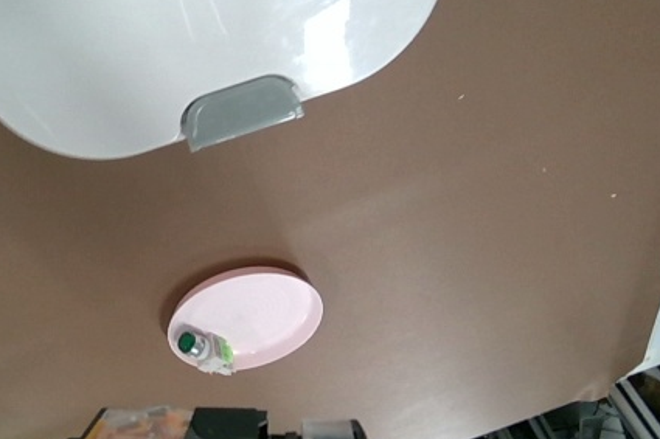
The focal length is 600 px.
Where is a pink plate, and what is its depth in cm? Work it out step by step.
Pixel: (263, 309)
Opposite edges: (168, 332), (322, 304)
Apparent size = √((322 − 168)² + (332 − 304)²) = 157 px
Physical size ≈ 18.3 cm
Depth = focal length × physical size ÷ apparent size = 600 × 18.3 ÷ 157 = 69.9 cm
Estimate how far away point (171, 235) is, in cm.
59.3
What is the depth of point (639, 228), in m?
0.772
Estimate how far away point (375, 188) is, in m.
0.609
